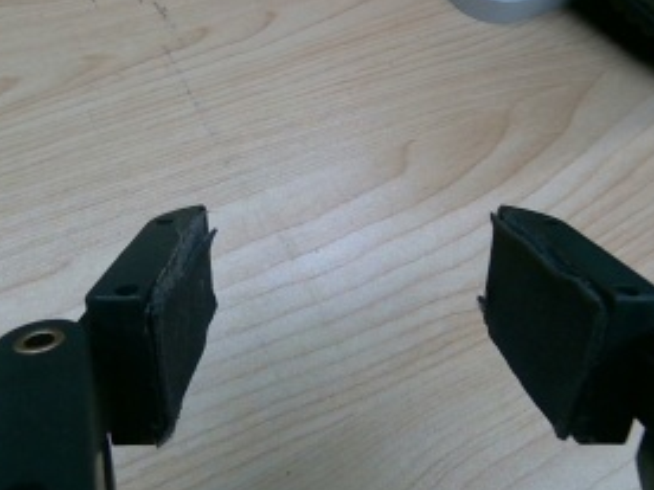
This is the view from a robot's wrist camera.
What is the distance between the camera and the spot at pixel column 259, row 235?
Roughly 7.2 inches.
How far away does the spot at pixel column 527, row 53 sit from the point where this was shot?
The depth is 9.8 inches.
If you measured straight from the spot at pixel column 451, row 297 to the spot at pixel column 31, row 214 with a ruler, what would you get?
Looks like 5.9 inches.
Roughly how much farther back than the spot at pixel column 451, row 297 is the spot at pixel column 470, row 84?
It's 2.2 inches farther away.
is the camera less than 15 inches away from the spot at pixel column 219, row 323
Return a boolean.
true
